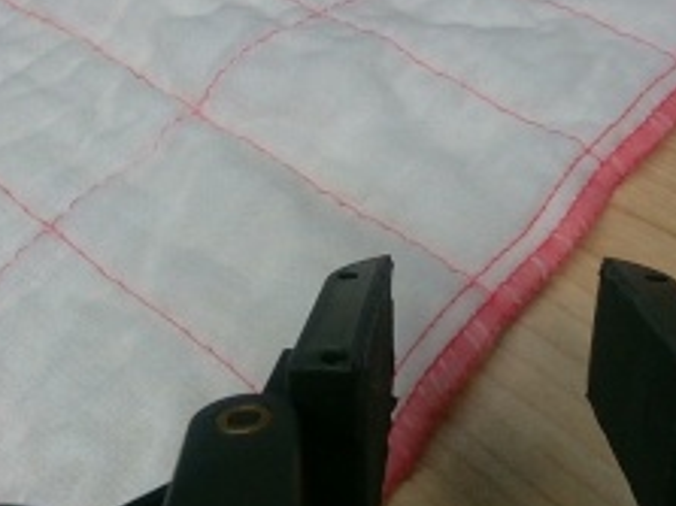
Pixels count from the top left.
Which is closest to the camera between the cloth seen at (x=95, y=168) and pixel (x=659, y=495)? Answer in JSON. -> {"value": "pixel (x=659, y=495)"}
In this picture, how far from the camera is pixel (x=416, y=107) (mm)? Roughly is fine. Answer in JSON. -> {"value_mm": 170}
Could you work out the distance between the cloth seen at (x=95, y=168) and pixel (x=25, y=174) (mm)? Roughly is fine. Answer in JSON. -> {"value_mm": 16}
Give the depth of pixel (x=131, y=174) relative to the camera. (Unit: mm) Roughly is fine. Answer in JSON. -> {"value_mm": 165}
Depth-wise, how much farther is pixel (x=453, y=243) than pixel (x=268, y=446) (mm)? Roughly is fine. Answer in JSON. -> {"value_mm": 81}
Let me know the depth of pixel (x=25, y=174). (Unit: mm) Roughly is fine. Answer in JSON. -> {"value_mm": 168}
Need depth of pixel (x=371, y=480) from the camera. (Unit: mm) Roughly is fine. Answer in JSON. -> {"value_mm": 76}
